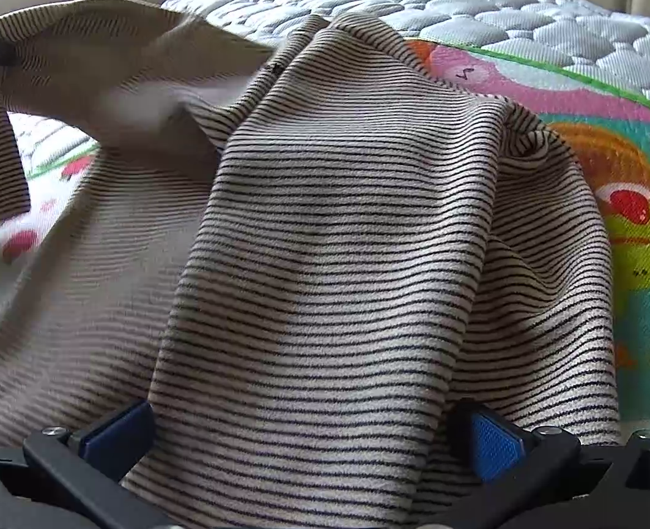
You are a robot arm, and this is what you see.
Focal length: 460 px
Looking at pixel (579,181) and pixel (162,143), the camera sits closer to pixel (579,181).
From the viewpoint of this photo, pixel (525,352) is 5.7 inches away.
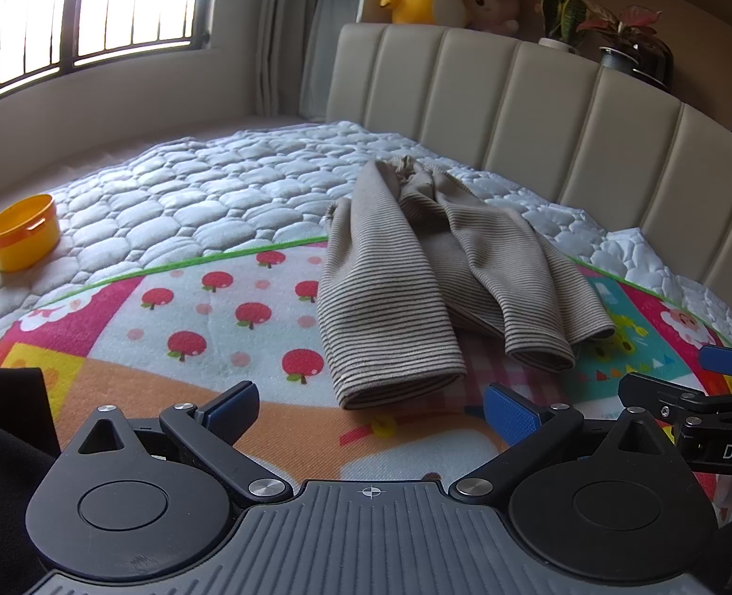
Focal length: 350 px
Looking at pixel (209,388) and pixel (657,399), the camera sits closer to pixel (657,399).
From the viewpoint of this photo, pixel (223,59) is 50.0 inches away.
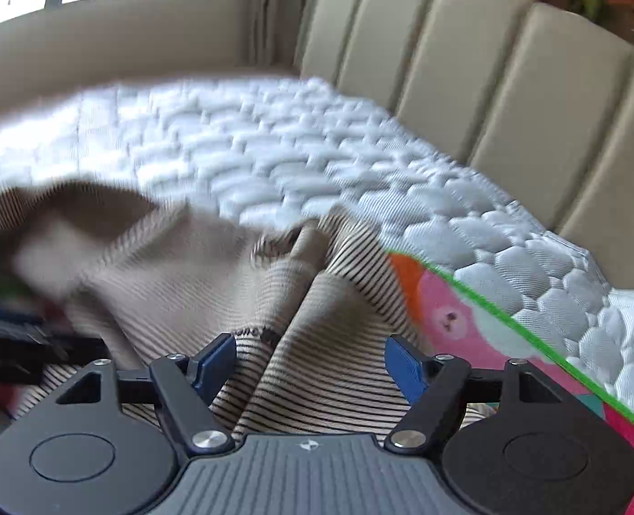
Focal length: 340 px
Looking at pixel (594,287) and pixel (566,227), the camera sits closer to pixel (594,287).
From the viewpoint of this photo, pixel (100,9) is 34.9 inches away.
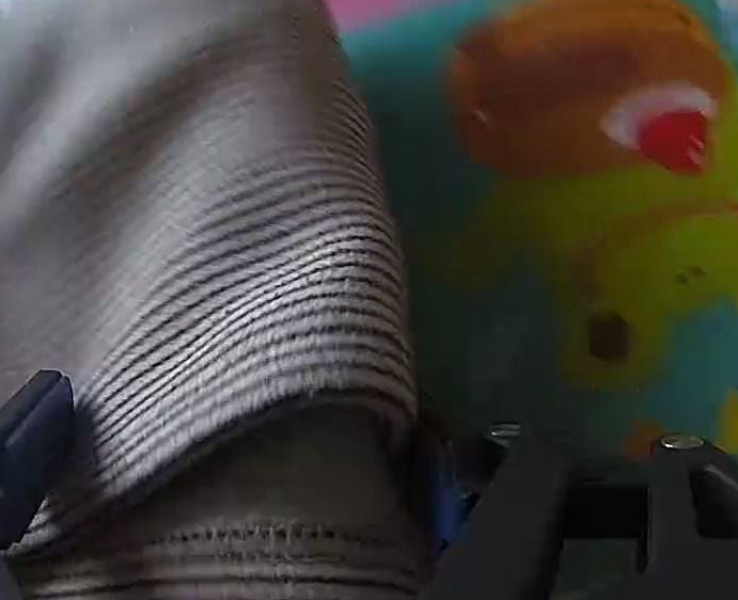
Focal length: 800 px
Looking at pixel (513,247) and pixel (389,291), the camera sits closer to pixel (389,291).
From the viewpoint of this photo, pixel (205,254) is 4.9 inches away.
